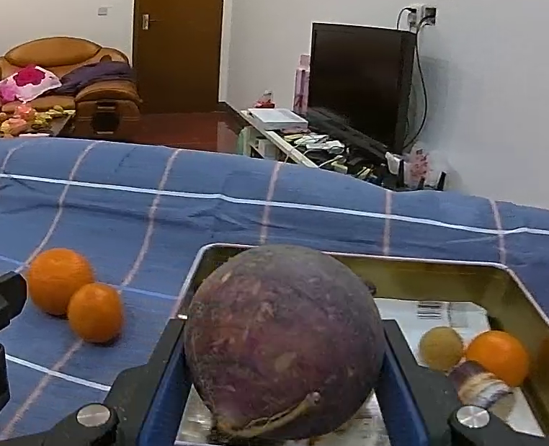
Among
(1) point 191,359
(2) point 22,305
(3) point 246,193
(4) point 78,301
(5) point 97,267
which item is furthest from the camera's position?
(3) point 246,193

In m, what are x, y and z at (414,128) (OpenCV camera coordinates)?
(0.538, -0.361, 1.619)

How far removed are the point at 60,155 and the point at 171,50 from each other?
4.109 meters

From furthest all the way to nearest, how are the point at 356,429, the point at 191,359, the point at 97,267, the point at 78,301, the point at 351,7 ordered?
the point at 351,7
the point at 97,267
the point at 78,301
the point at 356,429
the point at 191,359

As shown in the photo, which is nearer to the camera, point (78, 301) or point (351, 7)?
point (78, 301)

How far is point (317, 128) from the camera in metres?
2.042

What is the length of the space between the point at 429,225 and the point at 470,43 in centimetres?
127.5

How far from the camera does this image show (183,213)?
1.098ft

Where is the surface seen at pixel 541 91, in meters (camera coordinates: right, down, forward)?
(0.756, -0.369, 1.052)

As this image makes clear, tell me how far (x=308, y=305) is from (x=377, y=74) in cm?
164.4

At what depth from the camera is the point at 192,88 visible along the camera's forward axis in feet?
14.096

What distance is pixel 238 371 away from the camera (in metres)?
0.086

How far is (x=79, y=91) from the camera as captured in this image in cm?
305.7

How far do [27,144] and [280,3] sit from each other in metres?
2.882

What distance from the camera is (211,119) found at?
4207 mm

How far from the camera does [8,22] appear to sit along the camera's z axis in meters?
3.343

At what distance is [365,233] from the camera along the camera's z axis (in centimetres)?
31.6

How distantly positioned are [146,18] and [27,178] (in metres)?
4.098

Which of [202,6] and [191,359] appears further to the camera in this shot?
[202,6]

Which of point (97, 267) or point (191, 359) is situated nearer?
point (191, 359)

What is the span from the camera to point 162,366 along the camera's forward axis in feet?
0.312

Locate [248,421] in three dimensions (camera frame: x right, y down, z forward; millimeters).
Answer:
(-5, 41, 85)

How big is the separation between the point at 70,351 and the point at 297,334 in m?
0.198
